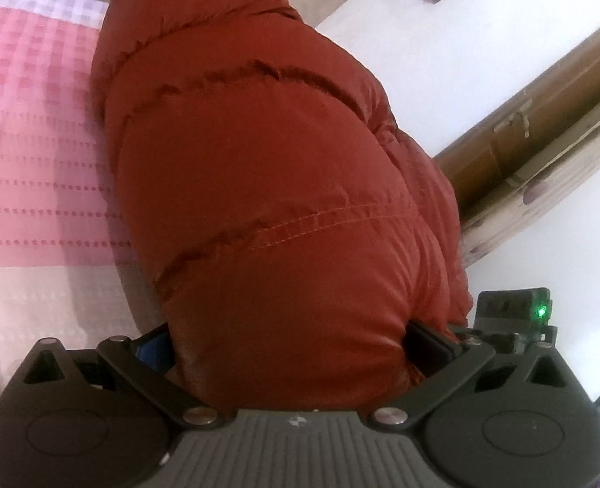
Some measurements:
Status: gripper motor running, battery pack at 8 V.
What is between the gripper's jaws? The red puffy garment
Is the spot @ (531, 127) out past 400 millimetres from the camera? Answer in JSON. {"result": true}
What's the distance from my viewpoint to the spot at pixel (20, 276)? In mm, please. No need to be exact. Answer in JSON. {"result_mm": 101}
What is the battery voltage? 8 V
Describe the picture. A gripper closes around a rust-red puffer jacket, with a pink and white checked cloth on the left and a white wall with brown wood on the right.
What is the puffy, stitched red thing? A quilted puffer jacket
